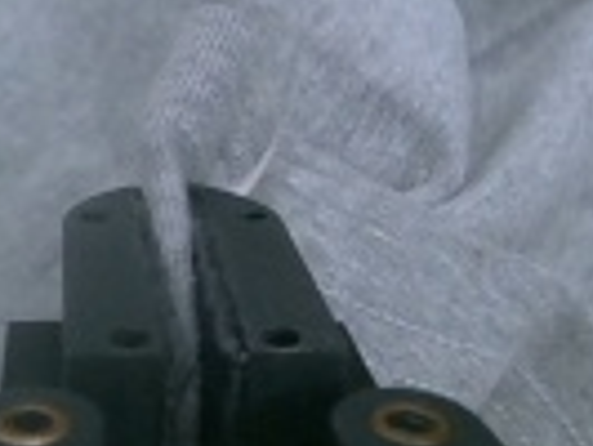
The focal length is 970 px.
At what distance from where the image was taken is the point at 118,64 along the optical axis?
18.5 centimetres

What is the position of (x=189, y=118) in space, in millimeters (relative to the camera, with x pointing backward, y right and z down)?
(-162, -18, -18)

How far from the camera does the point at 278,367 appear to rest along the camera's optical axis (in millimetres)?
82

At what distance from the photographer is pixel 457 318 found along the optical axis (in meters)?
0.170

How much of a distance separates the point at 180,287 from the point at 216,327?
0.056 ft

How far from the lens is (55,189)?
0.167m

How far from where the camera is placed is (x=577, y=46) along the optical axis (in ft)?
0.742

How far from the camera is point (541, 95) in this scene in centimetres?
21.5

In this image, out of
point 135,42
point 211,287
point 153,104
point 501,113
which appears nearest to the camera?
point 211,287

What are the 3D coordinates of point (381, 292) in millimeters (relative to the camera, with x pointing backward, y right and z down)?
(-166, 13, 11)

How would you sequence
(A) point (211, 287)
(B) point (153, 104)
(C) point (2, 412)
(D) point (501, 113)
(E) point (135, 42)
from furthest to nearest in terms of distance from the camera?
(D) point (501, 113) → (E) point (135, 42) → (B) point (153, 104) → (A) point (211, 287) → (C) point (2, 412)

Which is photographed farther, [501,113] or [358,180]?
[501,113]

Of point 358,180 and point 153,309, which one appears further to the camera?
point 358,180

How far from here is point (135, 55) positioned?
18.7cm

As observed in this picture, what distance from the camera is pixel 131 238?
0.101 metres

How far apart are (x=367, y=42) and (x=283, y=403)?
128 mm

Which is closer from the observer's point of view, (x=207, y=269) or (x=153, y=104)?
(x=207, y=269)

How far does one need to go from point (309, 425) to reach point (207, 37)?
0.110 metres

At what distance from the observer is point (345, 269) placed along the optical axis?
0.166 metres

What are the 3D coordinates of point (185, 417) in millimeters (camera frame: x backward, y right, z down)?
(-91, -11, 18)

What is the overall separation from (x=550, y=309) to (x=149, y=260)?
9.9cm

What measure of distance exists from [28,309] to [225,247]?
63 millimetres

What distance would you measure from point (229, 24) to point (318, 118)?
0.025 m
